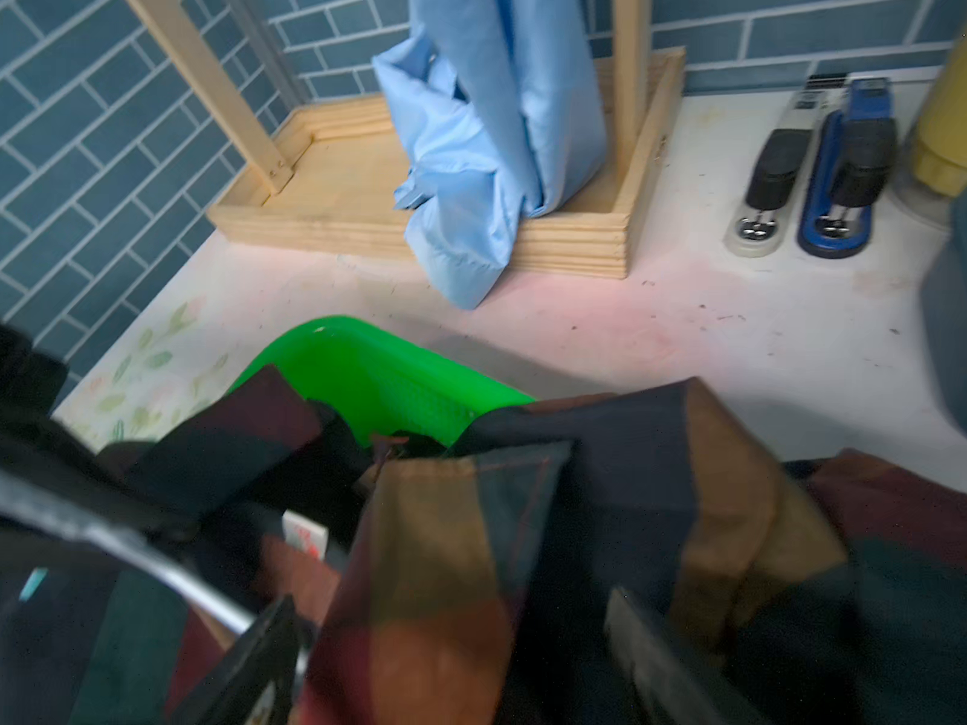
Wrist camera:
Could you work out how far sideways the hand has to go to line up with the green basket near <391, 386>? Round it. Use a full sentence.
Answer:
I need to move sideways to line up with the green basket near <391, 386>, and the move is 0.04 m left.
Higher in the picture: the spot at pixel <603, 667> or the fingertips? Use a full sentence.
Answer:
In the picture, the fingertips appear higher than the spot at pixel <603, 667>.
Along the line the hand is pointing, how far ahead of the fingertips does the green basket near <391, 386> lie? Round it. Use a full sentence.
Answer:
Looking down the gripper's axis, the fingertips are behind the green basket near <391, 386> by 0.18 m.
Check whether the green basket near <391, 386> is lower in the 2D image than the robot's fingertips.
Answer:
No.
